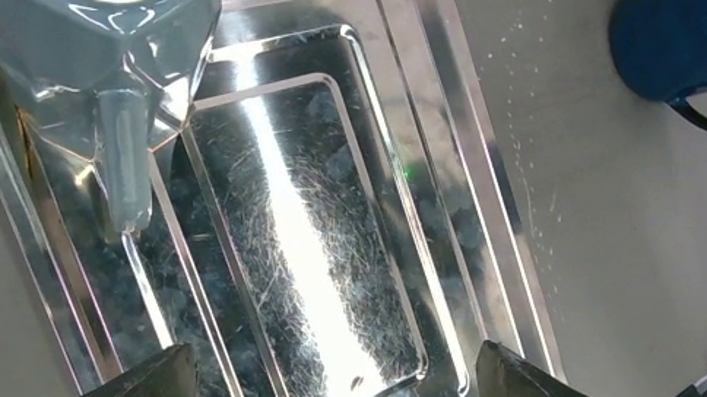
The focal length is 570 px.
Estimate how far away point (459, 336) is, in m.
0.338
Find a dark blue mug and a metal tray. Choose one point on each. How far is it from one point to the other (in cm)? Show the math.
Dark blue mug: at (704, 28), depth: about 33.3 cm
Metal tray: at (333, 248), depth: about 30.7 cm
Offset across the image: about 25.6 cm
Depth offset = 33.3 - 30.7 = 2.6 cm
Distance = sqrt(offset across the image^2 + depth offset^2) = sqrt(25.6^2 + 2.6^2) = 25.7 cm
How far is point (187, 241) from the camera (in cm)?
27.7
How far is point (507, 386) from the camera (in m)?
0.122
